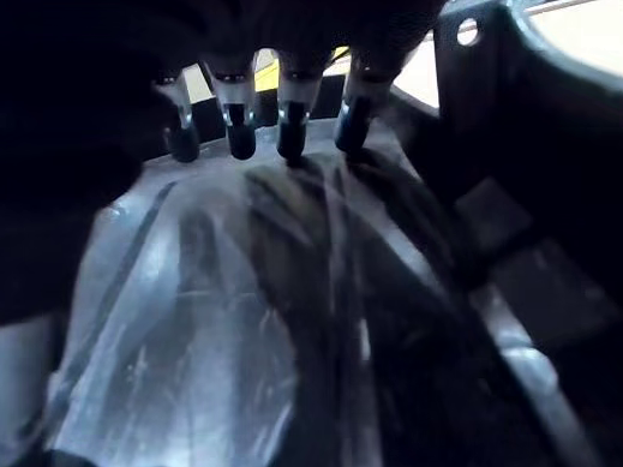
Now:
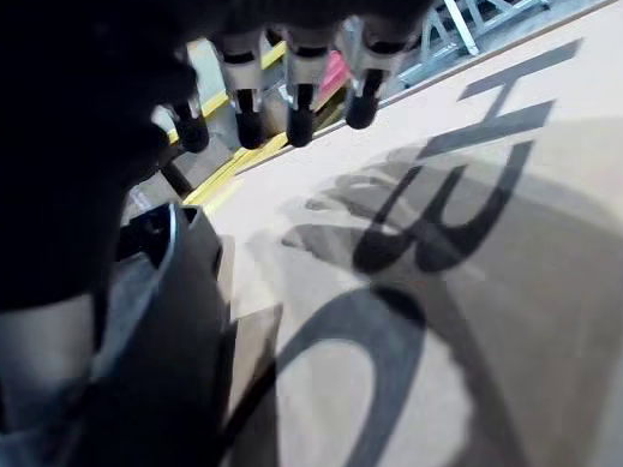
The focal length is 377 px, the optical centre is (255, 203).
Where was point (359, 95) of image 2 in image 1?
on the gripper
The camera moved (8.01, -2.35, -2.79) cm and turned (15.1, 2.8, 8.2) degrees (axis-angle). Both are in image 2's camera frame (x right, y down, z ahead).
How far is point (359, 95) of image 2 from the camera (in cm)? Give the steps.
Match in image 1: it moves with the camera, so can't triangulate
Depth by eye: about 12.8 cm
